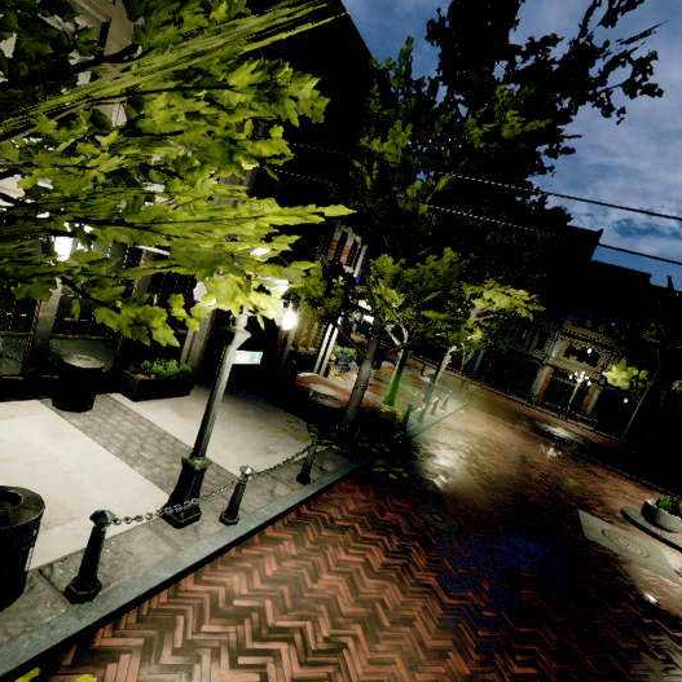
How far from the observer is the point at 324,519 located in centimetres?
670

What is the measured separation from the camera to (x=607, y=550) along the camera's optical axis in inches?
363

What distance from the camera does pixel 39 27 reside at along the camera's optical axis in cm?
246

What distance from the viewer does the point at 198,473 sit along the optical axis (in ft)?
17.1

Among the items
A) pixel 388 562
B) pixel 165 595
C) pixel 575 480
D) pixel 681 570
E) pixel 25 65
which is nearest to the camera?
pixel 25 65

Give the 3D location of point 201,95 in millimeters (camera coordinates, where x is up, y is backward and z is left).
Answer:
(1374, -2414, 781)

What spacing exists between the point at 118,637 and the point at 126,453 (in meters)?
3.19

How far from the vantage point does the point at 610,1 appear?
22.2 feet

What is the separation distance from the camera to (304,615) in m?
4.62

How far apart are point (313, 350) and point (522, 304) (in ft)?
31.0

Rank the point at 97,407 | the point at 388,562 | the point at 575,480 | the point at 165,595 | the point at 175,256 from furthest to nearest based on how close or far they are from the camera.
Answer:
the point at 575,480
the point at 97,407
the point at 388,562
the point at 165,595
the point at 175,256

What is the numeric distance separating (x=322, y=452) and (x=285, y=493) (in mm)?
2283

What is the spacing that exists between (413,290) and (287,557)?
19.2 ft

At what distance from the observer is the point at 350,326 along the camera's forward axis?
19703mm

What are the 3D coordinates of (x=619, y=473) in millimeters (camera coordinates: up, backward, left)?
(-5970, -18075, -12525)

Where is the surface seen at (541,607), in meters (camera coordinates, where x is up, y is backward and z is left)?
(-4.19, -6.23, -3.15)

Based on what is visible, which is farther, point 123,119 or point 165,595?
point 123,119

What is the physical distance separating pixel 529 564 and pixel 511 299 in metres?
12.7

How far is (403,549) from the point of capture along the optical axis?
658 centimetres

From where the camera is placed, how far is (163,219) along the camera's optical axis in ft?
7.29

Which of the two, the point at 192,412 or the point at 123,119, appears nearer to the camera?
the point at 123,119

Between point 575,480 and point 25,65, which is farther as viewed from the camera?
point 575,480

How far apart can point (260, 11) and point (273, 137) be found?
7683 millimetres
